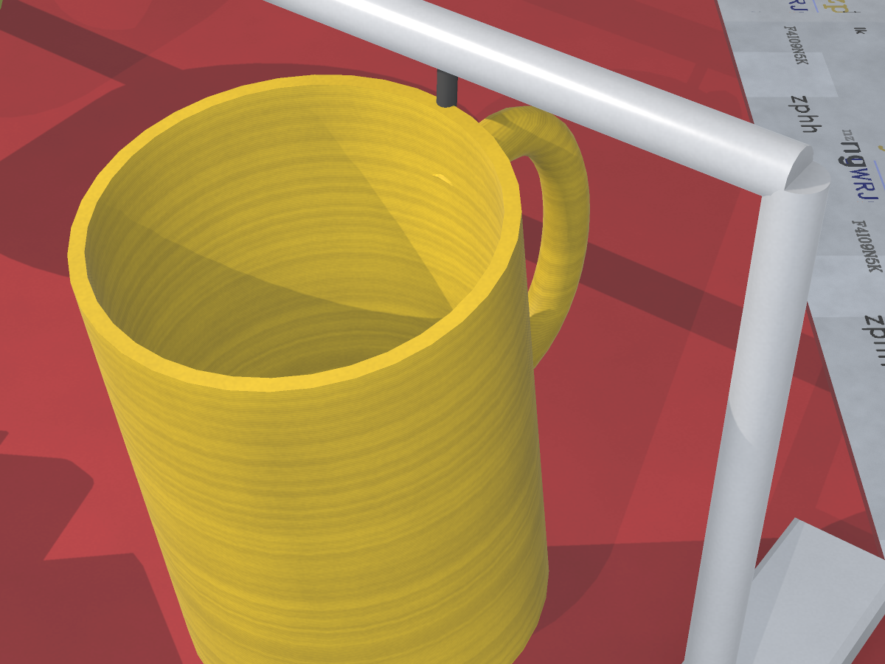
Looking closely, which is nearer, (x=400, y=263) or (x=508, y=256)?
(x=508, y=256)

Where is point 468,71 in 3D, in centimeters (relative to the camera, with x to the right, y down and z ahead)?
(0.5, -4.6, 32.0)

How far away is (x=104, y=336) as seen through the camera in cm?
30.1

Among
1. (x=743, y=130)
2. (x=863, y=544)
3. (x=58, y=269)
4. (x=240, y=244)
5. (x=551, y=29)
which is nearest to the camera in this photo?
(x=743, y=130)

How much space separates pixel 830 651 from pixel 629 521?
0.222ft

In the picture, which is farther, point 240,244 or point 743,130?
point 240,244

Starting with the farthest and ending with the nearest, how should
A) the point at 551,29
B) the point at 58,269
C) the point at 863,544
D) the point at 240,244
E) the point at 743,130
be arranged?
the point at 551,29
the point at 58,269
the point at 863,544
the point at 240,244
the point at 743,130

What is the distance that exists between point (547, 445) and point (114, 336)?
205mm

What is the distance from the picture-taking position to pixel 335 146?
0.35 meters

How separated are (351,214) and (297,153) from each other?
0.02 m

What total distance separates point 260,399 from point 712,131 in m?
0.09

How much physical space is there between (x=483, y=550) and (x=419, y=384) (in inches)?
2.16

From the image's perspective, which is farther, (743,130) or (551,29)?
(551,29)

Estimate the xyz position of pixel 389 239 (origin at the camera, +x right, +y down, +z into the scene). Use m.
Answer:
(-0.011, -0.019, 0.368)

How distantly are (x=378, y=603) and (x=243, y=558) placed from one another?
1.06 inches

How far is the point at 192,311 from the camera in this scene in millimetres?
366

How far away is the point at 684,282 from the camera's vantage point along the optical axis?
541mm

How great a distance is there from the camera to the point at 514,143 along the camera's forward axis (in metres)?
0.35

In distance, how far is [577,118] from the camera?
1.021 ft

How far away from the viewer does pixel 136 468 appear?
1.101ft

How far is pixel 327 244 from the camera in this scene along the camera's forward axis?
37.1cm

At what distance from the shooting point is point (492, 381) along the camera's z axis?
313 mm

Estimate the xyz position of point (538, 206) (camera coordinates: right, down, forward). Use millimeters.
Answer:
(30, -39, 569)
